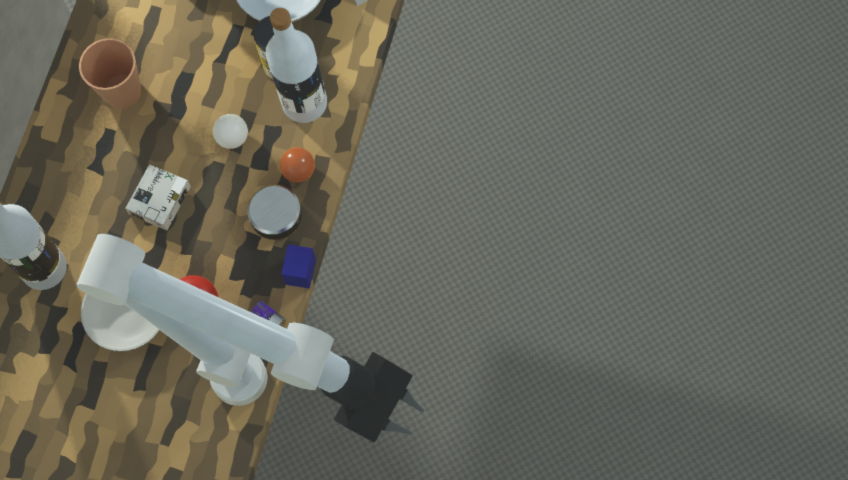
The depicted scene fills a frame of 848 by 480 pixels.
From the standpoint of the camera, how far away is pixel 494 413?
3269 millimetres

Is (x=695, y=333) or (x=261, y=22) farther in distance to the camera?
(x=695, y=333)

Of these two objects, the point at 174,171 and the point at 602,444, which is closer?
the point at 174,171

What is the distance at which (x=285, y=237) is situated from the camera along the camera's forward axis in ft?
7.996

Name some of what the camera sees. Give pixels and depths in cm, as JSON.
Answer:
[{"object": "block", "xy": [298, 266], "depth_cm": 236.7}]

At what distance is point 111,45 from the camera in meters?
2.474

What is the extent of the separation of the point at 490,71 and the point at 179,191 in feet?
4.156

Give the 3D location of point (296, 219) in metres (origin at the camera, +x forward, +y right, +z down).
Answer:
(2.418, -0.204, -0.033)

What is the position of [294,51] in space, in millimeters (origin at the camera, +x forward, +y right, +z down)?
(2305, -197, -287)

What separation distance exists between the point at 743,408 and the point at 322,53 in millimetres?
1295

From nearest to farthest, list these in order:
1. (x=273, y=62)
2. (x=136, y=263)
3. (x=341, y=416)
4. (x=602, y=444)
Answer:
(x=136, y=263) → (x=341, y=416) → (x=273, y=62) → (x=602, y=444)

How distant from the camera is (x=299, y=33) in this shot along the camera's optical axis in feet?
7.597

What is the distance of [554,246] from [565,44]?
0.504m

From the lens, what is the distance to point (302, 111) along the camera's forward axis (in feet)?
8.090

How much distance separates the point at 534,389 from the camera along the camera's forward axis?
129.23 inches

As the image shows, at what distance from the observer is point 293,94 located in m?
2.405

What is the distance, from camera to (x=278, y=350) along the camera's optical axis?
6.626 feet

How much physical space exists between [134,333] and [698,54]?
5.525 feet
